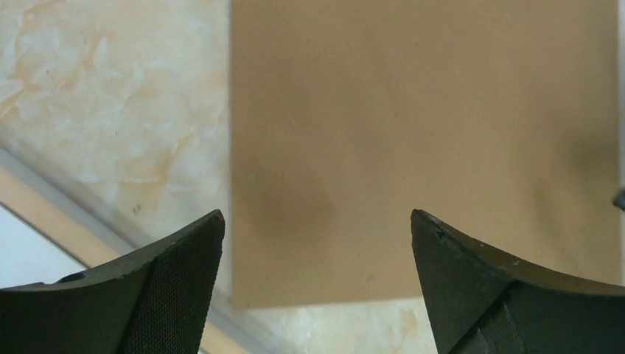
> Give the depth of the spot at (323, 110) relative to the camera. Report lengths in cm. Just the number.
22.1
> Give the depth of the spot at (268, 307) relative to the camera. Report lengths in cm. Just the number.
21.7
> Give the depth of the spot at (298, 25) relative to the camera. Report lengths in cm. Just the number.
21.9
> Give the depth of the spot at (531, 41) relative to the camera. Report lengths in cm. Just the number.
24.5
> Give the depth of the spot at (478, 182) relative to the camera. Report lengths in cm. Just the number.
23.8
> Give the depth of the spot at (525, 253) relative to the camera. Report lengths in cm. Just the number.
24.4
